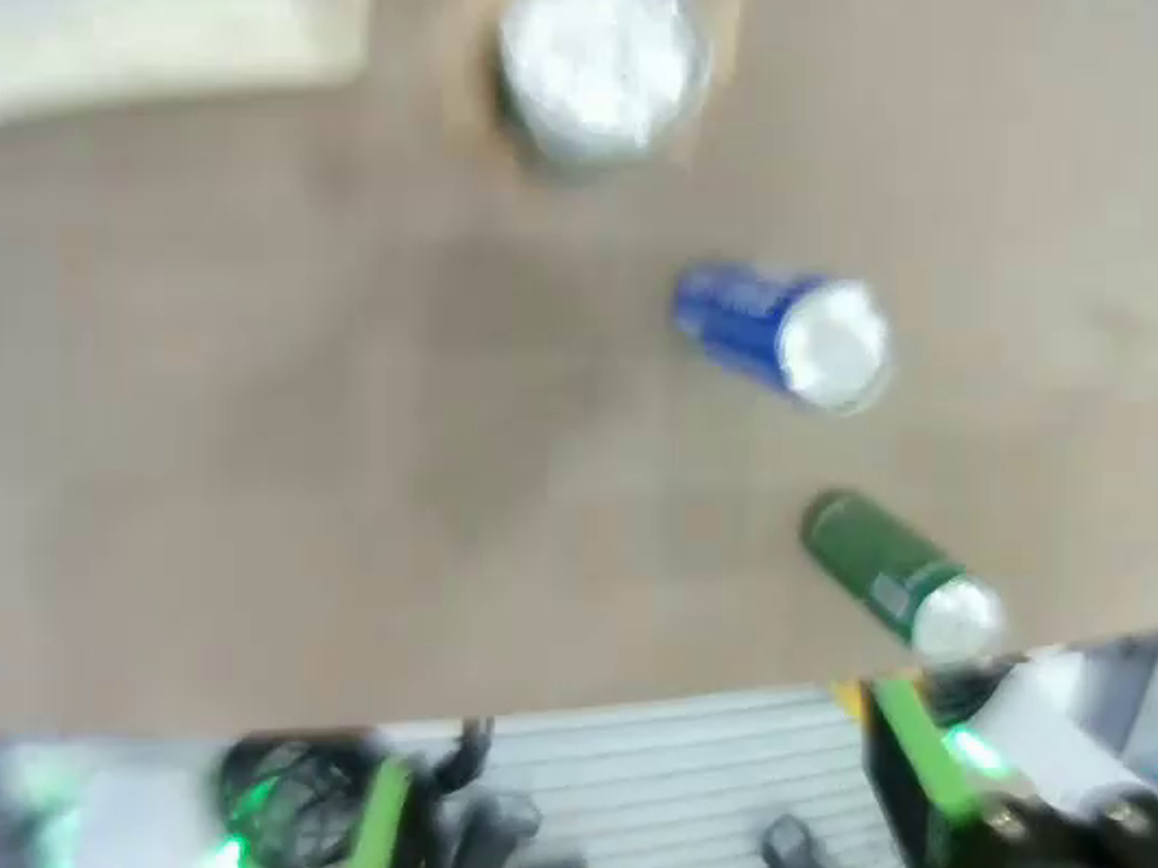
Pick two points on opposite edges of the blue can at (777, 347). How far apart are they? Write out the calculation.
Actual size ~ 4.5 cm
Endpoints: (772, 388), (788, 278)
Apparent size = sqrt((788 - 772)**2 + (388 - 278)**2) = 111 px
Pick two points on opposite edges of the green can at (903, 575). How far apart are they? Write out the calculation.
Actual size ~ 4.9 cm
Endpoints: (872, 615), (930, 541)
Apparent size = sqrt((930 - 872)**2 + (615 - 541)**2) = 94 px
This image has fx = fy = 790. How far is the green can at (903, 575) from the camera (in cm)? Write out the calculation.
Distance from the camera = focal length * actual size / apparent size = 790 * 4.9 / 94 = 41.2 cm
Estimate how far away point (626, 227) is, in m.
0.39
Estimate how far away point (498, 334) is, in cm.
38.8
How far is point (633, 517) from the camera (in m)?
0.45
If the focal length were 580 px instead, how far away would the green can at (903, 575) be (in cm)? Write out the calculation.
Distance from the camera = focal length * actual size / apparent size = 580 * 4.9 / 94 = 30.2 cm
